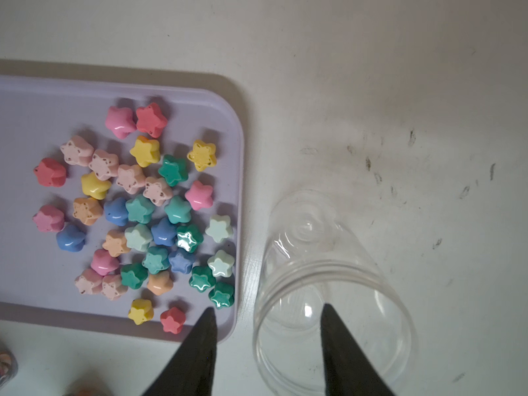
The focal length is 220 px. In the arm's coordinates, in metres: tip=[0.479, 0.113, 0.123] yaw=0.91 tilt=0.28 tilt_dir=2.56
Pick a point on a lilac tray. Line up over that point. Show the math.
Lilac tray: pixel (8, 118)
Where the gripper would land: (267, 229)
Error right in the picture ≈ -0.230 m
Error up in the picture ≈ 0.091 m
Picture right, in the arm's axes = (cos(yaw), sin(yaw)) = (cos(0.91), sin(0.91)) = (0.614, 0.790)
Picture up, in the arm's axes = (-sin(yaw), cos(yaw)) = (-0.790, 0.614)
Move = error right · picture right + error up · picture up = -0.230 · (0.614, 0.790) + 0.091 · (-0.790, 0.614) = (-0.213, -0.126) m
New position = tip + move = (0.479, 0.113) + (-0.213, -0.126) = (0.266, -0.013) m
Length of the move = √((-0.213)² + (-0.126)²) = 0.247 m
Already lined up (within 0.02 m)? 0.247 ≥ 0.02, so no
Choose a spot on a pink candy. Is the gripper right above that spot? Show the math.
Pink candy: pixel (48, 219)
Where the gripper would land: (267, 229)
Error right in the picture ≈ -0.201 m
Error up in the picture ≈ 0.007 m
Picture right, in the arm's axes = (cos(yaw), sin(yaw)) = (cos(0.91), sin(0.91)) = (0.614, 0.790)
Picture up, in the arm's axes = (-sin(yaw), cos(yaw)) = (-0.790, 0.614)
Move = error right · picture right + error up · picture up = -0.201 · (0.614, 0.790) + 0.007 · (-0.790, 0.614) = (-0.129, -0.154) m
New position = tip + move = (0.479, 0.113) + (-0.129, -0.154) = (0.350, -0.041) m
Length of the move = √((-0.129)² + (-0.154)²) = 0.201 m
Lined up (within 0.02 m)? 0.201 ≥ 0.02, so no
